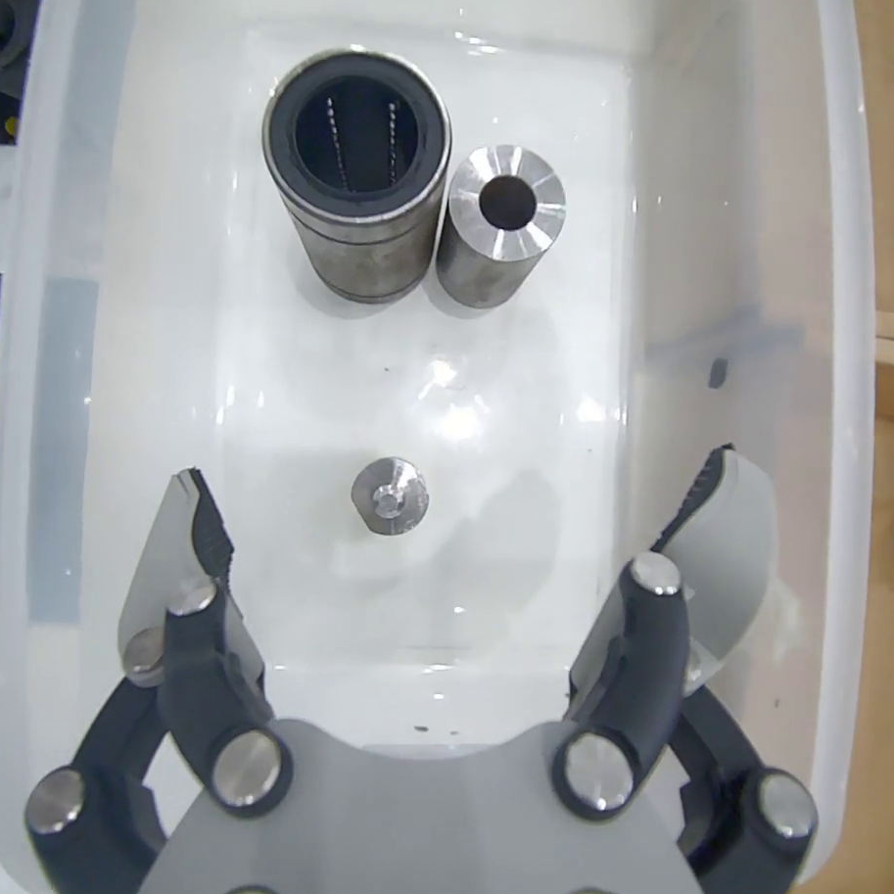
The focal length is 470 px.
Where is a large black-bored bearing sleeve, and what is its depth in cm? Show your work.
Position in the image: (361, 213)
Edge pixels: (286, 207), (451, 135)
Apparent span = √((451 - 286)² + (207 - 135)²) = 180 px
Real span ≈ 5.0 cm
Depth = focal length × real span / apparent span = 470 × 5.0 / 180 = 13.1 cm
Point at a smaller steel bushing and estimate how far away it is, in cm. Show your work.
Position in the image: (502, 225)
Edge pixels: (444, 218), (557, 237)
Apparent span = √((557 - 444)² + (237 - 218)²) = 115 px
Real span ≈ 3.7 cm
Depth = focal length × real span / apparent span = 470 × 3.7 / 115 = 15.1 cm
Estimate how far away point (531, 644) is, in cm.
20.2
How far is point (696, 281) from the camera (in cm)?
16.6
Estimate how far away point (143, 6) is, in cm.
13.5
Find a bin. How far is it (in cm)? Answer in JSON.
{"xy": [834, 244], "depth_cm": 10.9}
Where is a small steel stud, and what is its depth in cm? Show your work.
Position in the image: (391, 497)
Edge pixels: (371, 463), (411, 529)
Apparent span = √((411 - 371)² + (529 - 463)²) = 77 px
Real span ≈ 2.5 cm
Depth = focal length × real span / apparent span = 470 × 2.5 / 77 = 15.3 cm
